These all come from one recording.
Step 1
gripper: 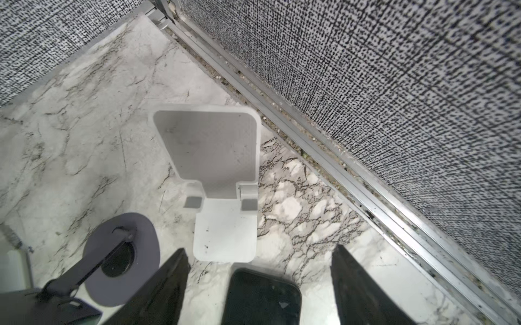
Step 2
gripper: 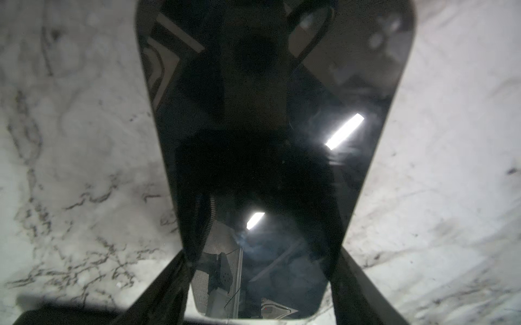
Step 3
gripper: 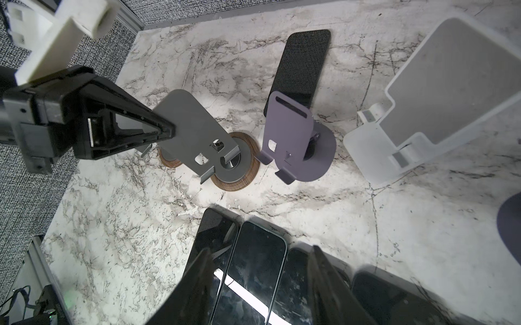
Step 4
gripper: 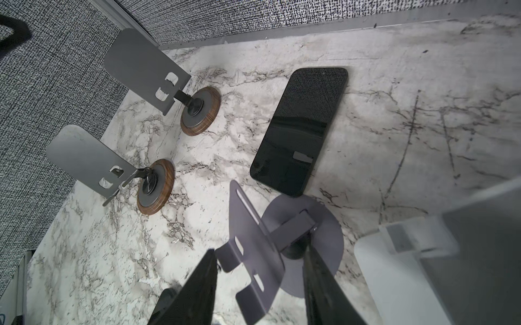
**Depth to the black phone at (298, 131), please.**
I'd estimate 20.7cm.

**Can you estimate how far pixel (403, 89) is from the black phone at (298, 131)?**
10.2cm or so.

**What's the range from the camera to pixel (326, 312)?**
That's 6.2cm.

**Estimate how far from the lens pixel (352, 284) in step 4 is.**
Around 14.4cm.

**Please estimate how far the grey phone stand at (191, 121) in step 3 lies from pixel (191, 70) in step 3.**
Just about 27.0cm.

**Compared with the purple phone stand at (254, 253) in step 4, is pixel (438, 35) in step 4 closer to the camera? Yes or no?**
No.

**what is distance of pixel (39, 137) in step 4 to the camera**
About 52.7cm from the camera.

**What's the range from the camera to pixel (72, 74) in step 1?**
Looks like 26.0cm.

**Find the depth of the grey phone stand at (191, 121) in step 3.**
Roughly 21.4cm.

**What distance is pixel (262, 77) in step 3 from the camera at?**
Roughly 32.7cm from the viewpoint.

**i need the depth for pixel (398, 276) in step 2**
Somewhere near 10.5cm.

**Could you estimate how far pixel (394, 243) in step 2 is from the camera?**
It's about 9.4cm away.

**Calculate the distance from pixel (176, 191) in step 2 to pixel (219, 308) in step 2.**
6.7cm

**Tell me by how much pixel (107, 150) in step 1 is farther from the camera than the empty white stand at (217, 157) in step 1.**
Pixel (107, 150) in step 1 is farther by 10.1cm.

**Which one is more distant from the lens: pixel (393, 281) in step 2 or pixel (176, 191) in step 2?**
That's pixel (393, 281) in step 2.

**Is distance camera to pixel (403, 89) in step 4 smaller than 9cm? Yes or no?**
No.

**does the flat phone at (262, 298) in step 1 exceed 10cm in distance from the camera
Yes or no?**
Yes.

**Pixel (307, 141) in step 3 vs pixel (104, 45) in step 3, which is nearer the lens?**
Pixel (307, 141) in step 3 is the nearer one.

